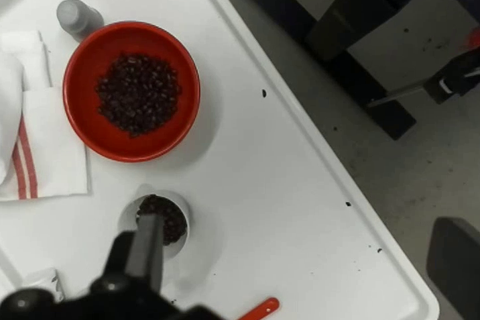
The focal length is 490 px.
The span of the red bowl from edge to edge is 16.5 cm.
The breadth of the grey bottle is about 5.1 cm.
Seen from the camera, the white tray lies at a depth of 61.9 cm.
